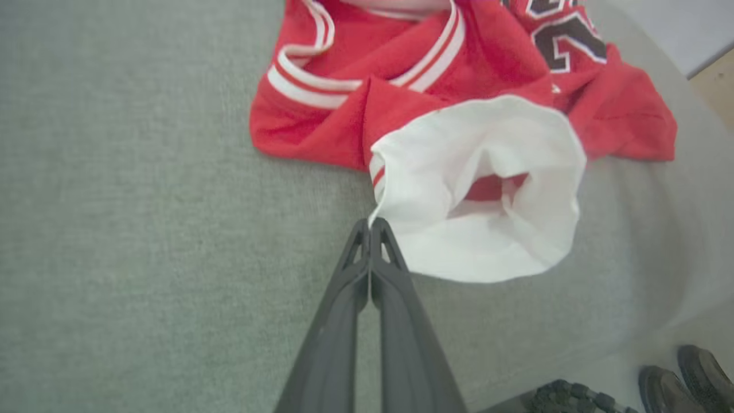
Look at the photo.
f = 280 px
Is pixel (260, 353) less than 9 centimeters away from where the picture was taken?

No.

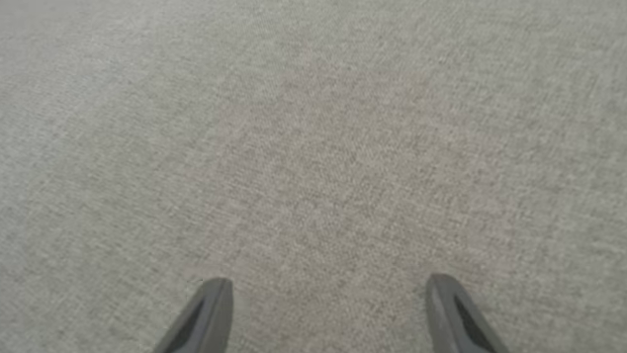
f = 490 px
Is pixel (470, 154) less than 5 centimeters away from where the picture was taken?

No.

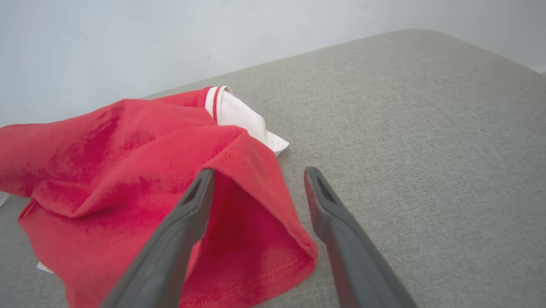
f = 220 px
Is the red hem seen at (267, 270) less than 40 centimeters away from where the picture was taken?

Yes.

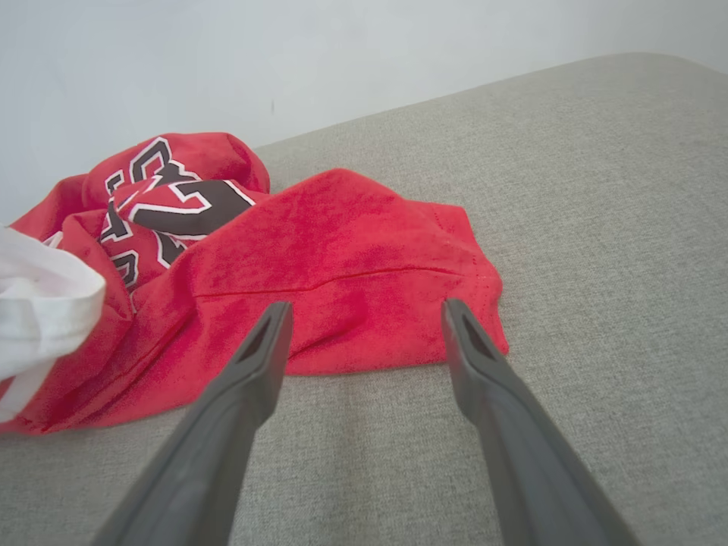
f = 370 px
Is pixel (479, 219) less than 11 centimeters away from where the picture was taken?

No.

